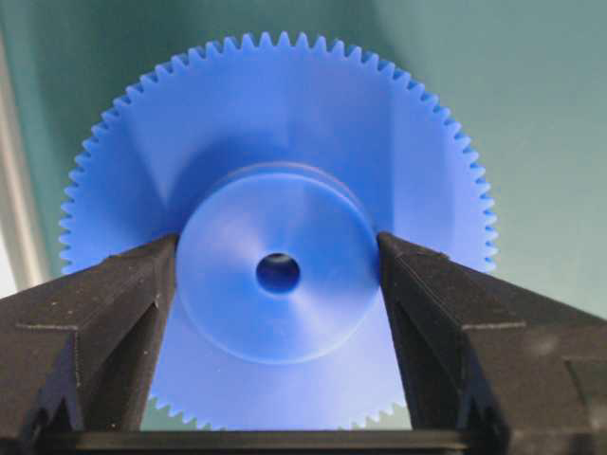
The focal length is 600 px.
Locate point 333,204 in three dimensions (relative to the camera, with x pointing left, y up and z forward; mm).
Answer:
(-11, 5, 154)

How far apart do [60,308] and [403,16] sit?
0.14 m

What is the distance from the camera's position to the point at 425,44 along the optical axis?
19.7 cm

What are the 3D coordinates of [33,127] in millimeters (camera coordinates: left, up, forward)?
(85, 32, 198)

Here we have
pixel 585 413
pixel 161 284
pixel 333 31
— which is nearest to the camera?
pixel 585 413

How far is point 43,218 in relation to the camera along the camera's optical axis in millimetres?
205

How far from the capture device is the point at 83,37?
19.2 cm

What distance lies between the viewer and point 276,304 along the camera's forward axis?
0.16 meters

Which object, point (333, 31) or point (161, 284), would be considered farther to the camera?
point (333, 31)

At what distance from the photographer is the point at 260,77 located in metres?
0.16

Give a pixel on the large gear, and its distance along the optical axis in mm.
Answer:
[274, 189], 152 mm

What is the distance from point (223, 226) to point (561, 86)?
12.7 cm

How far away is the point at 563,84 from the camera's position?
0.20 metres

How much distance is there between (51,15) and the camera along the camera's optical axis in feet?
0.62

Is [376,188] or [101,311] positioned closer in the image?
[101,311]

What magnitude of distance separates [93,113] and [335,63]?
8.6 centimetres

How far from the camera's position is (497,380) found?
0.09 metres

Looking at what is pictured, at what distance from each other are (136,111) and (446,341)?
0.330 feet
